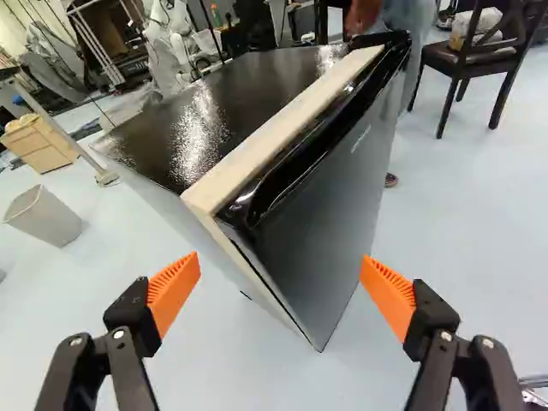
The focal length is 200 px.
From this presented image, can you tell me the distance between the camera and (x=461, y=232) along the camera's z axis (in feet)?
3.017

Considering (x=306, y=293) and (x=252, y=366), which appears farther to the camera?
(x=252, y=366)

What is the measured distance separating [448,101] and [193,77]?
2214mm

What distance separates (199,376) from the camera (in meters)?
0.777

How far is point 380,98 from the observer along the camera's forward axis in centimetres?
31.2

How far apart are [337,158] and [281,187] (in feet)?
0.347

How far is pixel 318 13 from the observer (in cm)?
196.6

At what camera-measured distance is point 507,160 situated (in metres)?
1.117

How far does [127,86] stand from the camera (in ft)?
14.786

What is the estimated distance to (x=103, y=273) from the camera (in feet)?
4.043

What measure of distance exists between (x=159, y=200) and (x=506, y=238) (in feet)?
4.208

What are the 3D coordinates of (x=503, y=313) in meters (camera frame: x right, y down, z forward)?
(0.782, 0.354, 0.698)

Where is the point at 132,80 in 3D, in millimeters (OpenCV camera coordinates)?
(-3385, -3001, 4508)

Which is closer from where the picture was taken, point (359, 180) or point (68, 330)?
point (359, 180)

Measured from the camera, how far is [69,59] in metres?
4.558

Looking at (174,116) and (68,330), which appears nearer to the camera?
(174,116)

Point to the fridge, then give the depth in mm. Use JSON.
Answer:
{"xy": [322, 214], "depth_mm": 293}

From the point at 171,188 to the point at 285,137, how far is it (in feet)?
0.446
